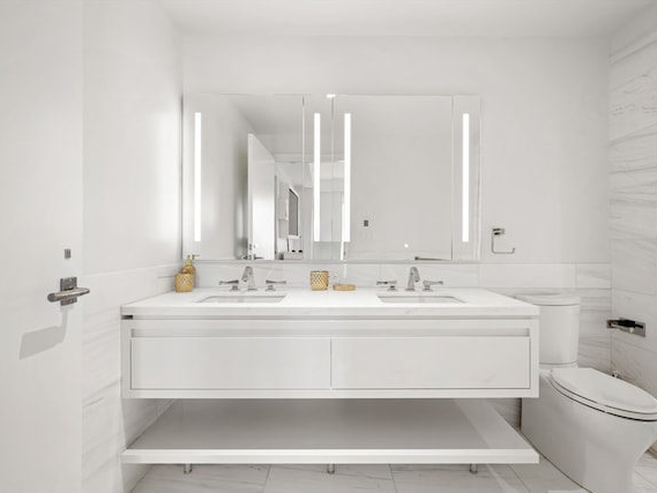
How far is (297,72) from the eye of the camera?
93.9 inches

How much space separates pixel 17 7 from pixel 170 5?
1123 millimetres

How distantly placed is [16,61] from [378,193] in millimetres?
1683

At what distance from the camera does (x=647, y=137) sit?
6.91ft

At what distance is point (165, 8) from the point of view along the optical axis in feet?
6.96

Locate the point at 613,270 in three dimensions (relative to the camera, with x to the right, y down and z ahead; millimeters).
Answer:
(1695, 144, 2324)

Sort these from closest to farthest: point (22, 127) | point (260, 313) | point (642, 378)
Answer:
point (22, 127)
point (260, 313)
point (642, 378)

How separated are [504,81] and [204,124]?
1.79 m

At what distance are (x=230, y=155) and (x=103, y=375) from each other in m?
1.33

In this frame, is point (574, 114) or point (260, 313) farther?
point (574, 114)

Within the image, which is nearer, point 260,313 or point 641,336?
point 260,313

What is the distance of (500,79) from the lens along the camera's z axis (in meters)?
2.36

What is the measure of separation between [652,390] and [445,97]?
6.37 ft

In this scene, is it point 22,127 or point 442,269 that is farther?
point 442,269

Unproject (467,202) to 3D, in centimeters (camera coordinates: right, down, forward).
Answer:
(82, -26, 233)

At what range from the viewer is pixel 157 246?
2055 millimetres

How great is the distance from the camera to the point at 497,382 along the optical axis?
5.57 feet

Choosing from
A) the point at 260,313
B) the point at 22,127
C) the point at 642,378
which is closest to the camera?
the point at 22,127

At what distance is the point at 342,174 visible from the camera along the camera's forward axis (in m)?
2.34

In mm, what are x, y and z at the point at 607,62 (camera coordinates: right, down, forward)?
(1684, -1106, 2358)

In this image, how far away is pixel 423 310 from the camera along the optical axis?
1712 millimetres

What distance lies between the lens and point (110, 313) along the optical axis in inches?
64.2

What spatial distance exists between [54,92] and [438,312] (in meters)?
1.60
